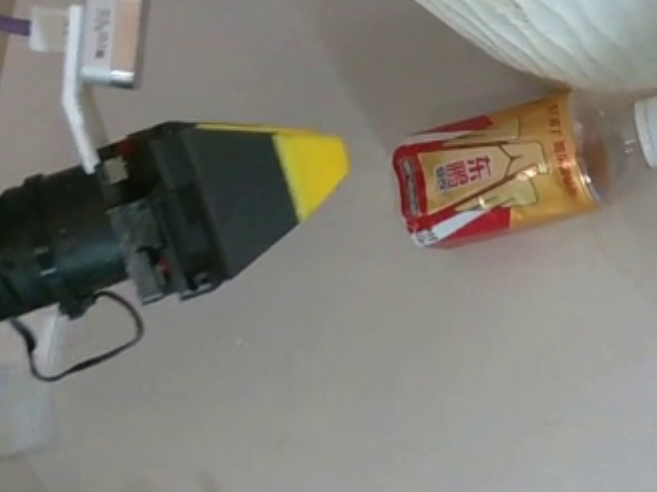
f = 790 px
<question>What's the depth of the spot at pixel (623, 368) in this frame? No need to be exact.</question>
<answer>383 mm.</answer>
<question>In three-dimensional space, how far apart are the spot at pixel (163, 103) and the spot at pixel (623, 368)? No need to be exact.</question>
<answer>392 mm.</answer>
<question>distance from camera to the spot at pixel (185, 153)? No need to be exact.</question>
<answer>292 mm.</answer>
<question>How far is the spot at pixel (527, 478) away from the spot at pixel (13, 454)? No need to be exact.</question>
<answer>434 mm.</answer>
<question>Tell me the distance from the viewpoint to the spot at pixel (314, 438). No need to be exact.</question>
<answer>470 mm.</answer>
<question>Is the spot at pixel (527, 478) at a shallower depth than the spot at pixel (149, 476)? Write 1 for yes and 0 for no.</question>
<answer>1</answer>
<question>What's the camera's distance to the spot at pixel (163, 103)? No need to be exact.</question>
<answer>612 mm.</answer>
